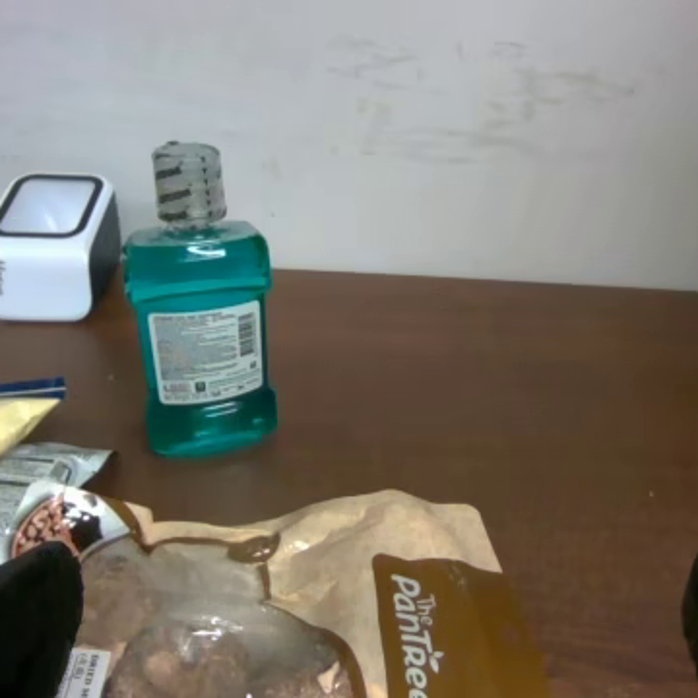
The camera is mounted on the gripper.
Should someone push the barcode near [245, 318] rightward, as the camera sees it, to bring it within the gripper's reach?

yes

Is the blue bottle near [198, 278] inside a full-height crop that spans from the image's left edge to the gripper?

yes

If the gripper shifted slightly right, as seen from its camera, would its distance to the barcode near [245, 318] become smaller or larger?

larger

